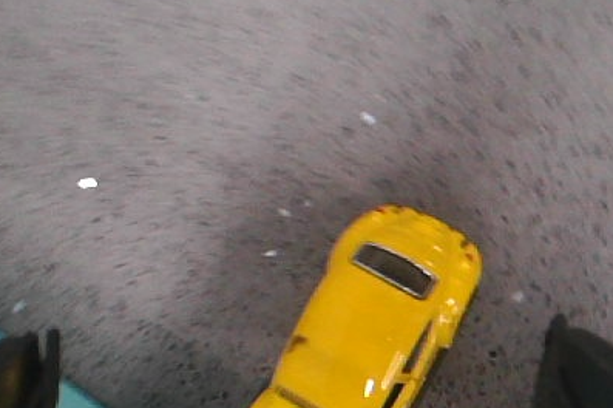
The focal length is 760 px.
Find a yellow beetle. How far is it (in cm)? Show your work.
Position in the image: (389, 300)
Opposite edges: (295, 330), (415, 393)
Size in pixels = sqrt((415 - 295)**2 + (393 - 330)**2) = 136 px
True size ~ 4.1 cm
Distance from the camera = focal length * true size / size in pixels = 760 * 4.1 / 136 = 22.9 cm
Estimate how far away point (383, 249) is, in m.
0.234
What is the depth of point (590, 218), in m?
0.243
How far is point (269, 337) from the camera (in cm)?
27.4
